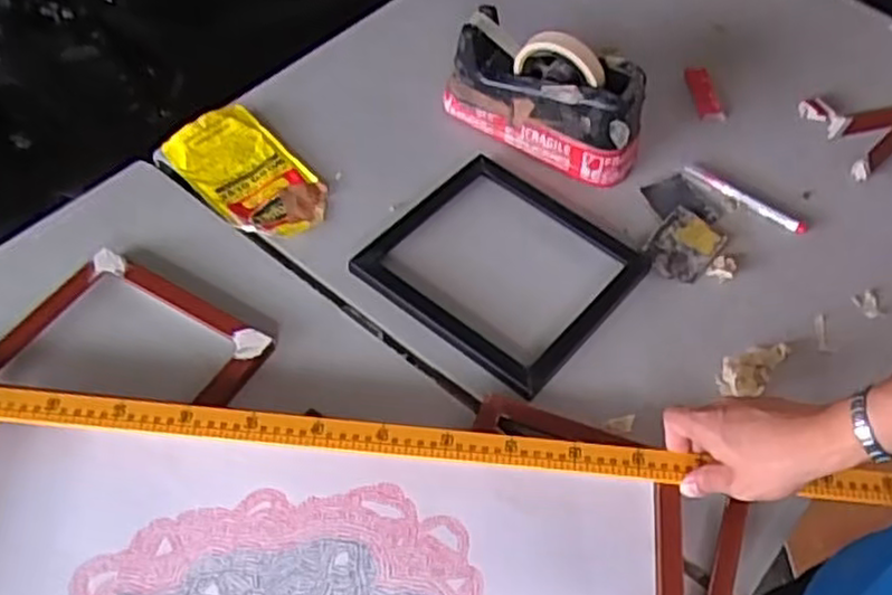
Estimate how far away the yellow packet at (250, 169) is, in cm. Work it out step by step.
Edges: (188, 123), (311, 228)
Actual size ≈ 15.8 cm
Size in the image = √((311 − 188)² + (228 − 123)²) = 162 px
Focal length ≈ 800 px
Distance = focal length × actual size ÷ size in the image = 800 × 15.8 ÷ 162 = 78.0 cm
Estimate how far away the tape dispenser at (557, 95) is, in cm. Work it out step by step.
Edges: (454, 51), (640, 132)
Actual size ≈ 20.4 cm
Size in the image = √((640 − 454)² + (132 − 51)²) = 203 px
Distance = focal length × actual size ÷ size in the image = 800 × 20.4 ÷ 203 = 80.4 cm
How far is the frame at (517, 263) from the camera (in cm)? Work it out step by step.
Edges: (416, 203), (592, 334)
Actual size ≈ 20.4 cm
Size in the image = √((592 − 416)² + (334 − 203)²) = 219 px
Distance = focal length × actual size ÷ size in the image = 800 × 20.4 ÷ 219 = 74.5 cm
